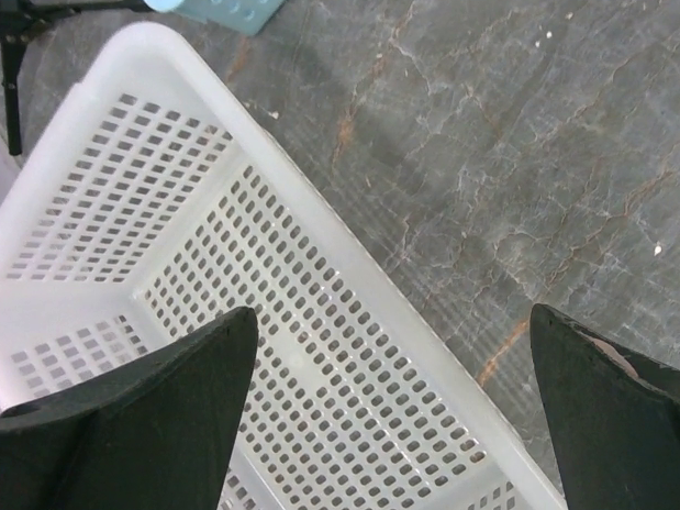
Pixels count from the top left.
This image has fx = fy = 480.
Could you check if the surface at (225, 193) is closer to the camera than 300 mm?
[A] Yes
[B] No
B

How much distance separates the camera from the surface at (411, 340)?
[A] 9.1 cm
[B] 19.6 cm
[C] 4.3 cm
B

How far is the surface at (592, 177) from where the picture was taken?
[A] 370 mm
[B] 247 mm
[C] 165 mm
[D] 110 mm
B

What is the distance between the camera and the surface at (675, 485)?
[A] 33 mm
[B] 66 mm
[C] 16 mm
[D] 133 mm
B

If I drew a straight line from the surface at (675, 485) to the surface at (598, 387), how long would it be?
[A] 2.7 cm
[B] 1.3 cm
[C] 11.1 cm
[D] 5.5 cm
A

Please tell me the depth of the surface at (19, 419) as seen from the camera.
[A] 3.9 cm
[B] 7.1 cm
B

